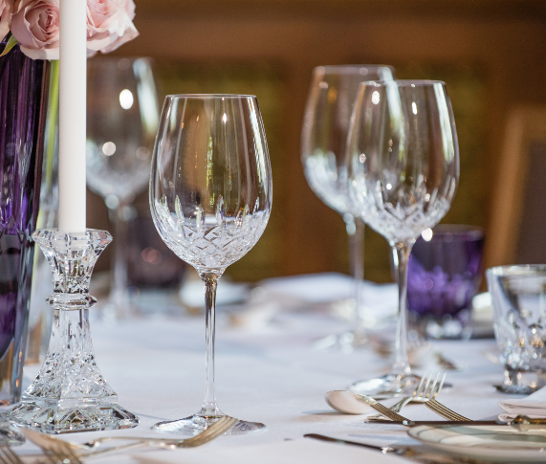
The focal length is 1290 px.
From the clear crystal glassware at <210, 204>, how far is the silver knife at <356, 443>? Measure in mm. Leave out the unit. 189
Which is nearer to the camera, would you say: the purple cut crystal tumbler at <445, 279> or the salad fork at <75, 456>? salad fork
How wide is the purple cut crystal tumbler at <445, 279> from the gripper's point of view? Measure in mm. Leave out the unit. 73
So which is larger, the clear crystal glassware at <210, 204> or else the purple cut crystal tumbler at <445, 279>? clear crystal glassware
